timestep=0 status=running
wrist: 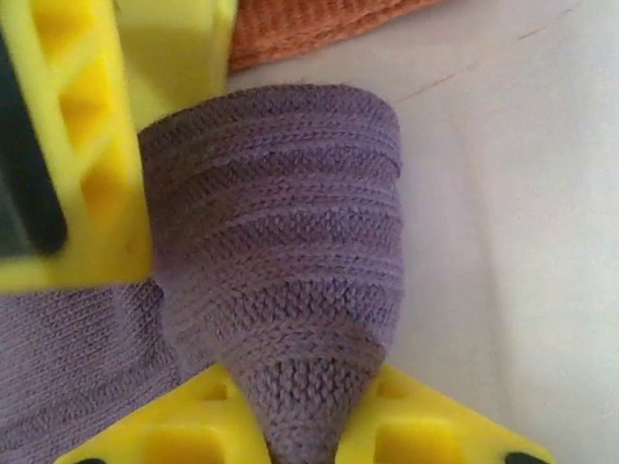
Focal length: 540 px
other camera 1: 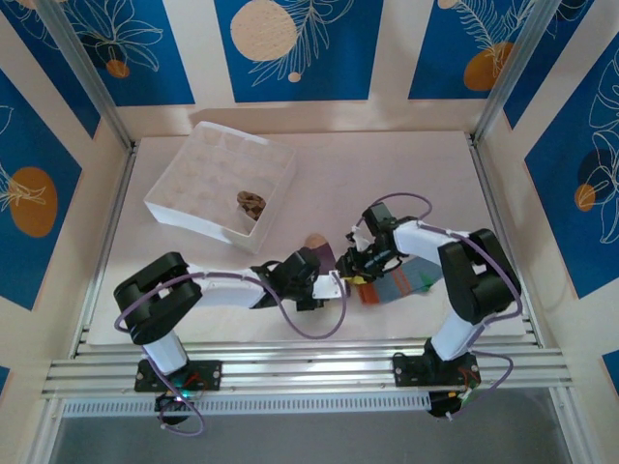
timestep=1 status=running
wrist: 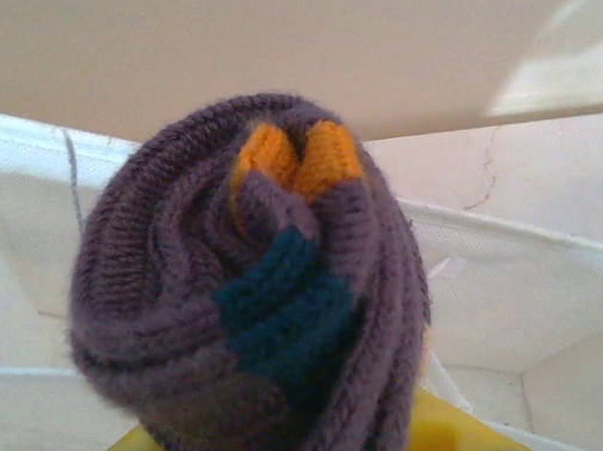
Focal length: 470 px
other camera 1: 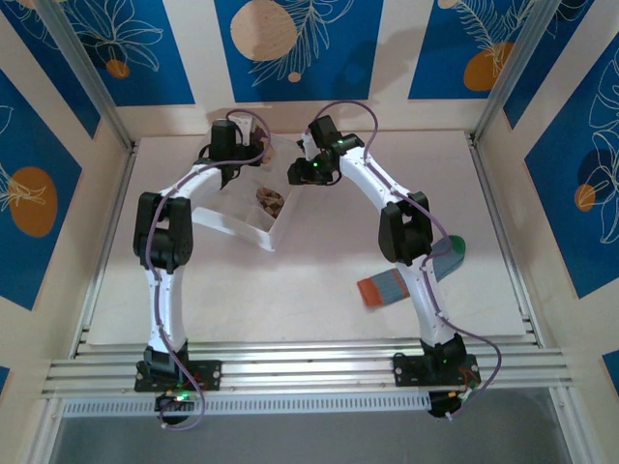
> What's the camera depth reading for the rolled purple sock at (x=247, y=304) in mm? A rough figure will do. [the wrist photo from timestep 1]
54 millimeters.
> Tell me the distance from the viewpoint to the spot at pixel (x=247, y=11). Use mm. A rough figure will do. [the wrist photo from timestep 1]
221 millimeters.
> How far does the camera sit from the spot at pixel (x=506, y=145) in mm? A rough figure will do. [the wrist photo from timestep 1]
341 millimeters.
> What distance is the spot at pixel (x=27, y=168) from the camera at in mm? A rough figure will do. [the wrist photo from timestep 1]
148 millimeters.
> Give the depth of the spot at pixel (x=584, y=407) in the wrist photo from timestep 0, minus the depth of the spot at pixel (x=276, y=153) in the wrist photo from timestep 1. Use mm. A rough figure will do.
34 millimeters.
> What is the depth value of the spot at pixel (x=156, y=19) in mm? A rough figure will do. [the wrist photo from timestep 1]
210 millimeters.
